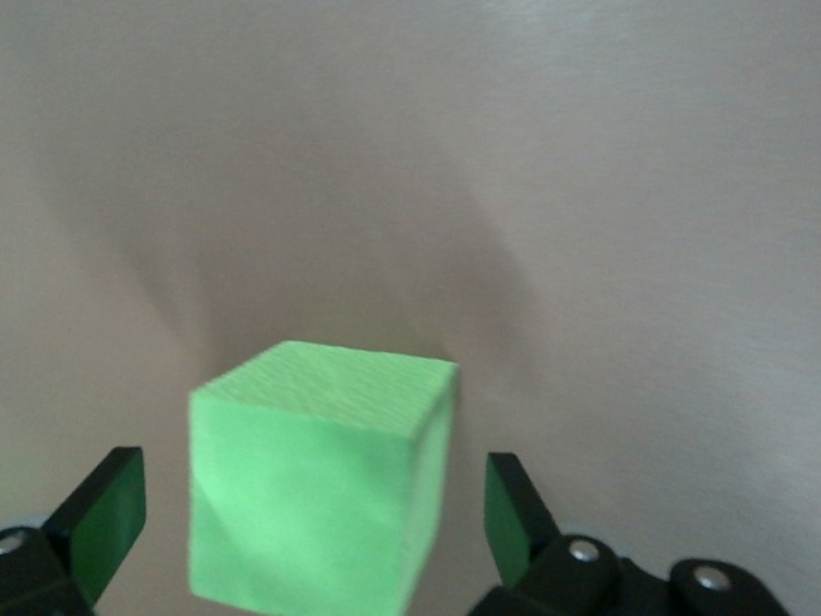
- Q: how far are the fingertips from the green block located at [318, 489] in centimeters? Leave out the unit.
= 1.7
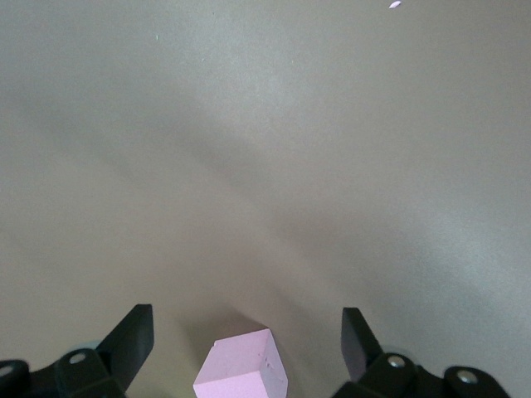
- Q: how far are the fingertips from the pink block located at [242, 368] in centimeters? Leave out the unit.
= 13.1
